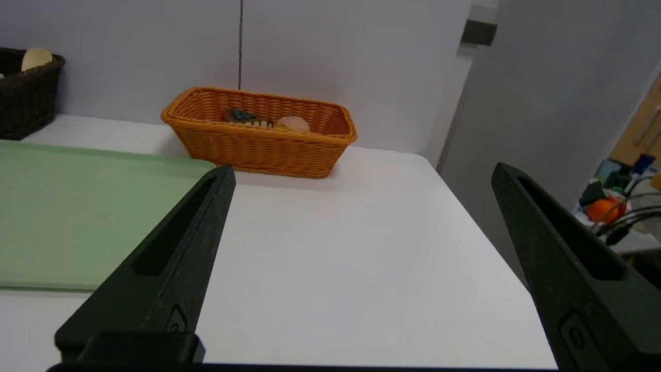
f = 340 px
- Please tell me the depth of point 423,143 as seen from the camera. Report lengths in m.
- Depth: 0.721 m.
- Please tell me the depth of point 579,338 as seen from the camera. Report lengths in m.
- Depth: 0.071 m.
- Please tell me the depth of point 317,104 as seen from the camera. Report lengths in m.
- Depth: 0.638 m.
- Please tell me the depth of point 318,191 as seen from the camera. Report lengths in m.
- Depth: 0.521 m.
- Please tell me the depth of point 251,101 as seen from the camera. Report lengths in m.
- Depth: 0.627 m.
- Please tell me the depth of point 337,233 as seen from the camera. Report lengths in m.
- Depth: 0.434 m.
